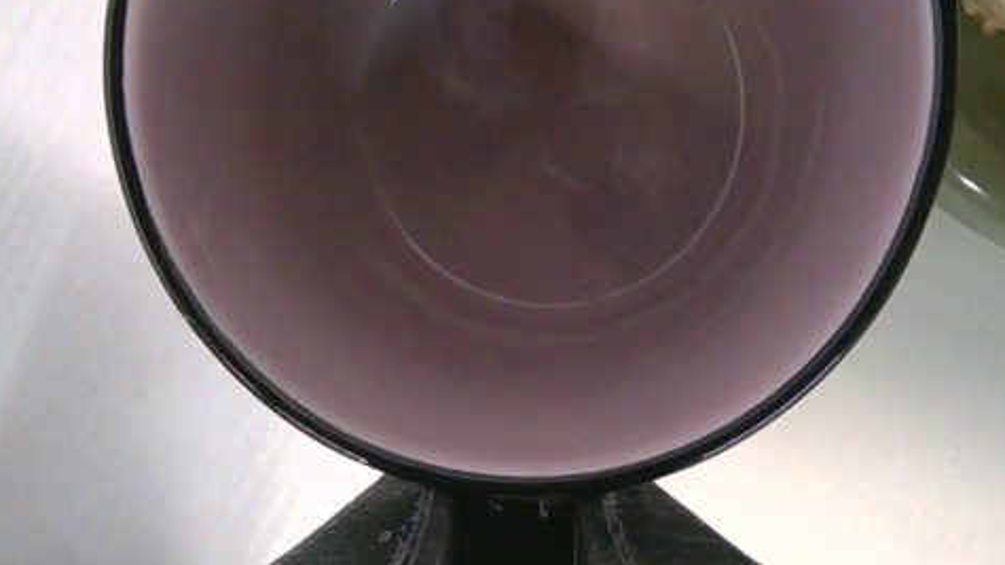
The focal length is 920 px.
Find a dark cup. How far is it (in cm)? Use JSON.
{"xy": [530, 58], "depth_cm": 13.4}
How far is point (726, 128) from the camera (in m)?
0.129
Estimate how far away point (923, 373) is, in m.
0.186
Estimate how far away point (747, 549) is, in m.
0.194
